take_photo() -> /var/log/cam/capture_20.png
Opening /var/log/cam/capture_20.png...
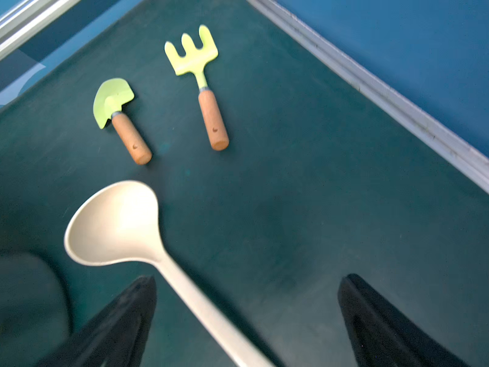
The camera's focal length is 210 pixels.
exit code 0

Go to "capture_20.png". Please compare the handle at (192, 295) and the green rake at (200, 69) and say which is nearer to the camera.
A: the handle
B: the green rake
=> A
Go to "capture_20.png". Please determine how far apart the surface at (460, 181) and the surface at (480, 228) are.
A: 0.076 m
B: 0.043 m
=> B
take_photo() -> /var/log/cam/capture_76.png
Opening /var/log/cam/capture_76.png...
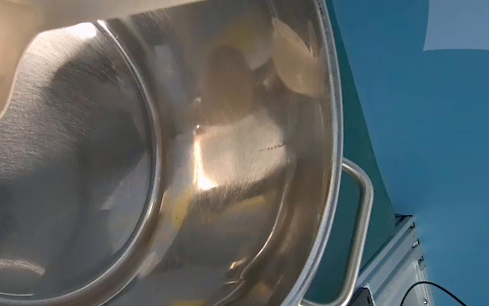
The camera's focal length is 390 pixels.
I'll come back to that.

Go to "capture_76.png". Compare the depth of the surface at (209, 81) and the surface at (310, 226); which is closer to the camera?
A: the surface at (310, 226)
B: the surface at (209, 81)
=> A
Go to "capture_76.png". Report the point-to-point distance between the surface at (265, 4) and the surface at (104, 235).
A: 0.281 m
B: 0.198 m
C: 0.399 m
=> B
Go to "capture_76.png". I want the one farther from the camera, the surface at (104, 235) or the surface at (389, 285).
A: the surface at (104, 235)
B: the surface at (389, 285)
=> B
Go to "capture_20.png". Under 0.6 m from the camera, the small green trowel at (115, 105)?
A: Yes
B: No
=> A
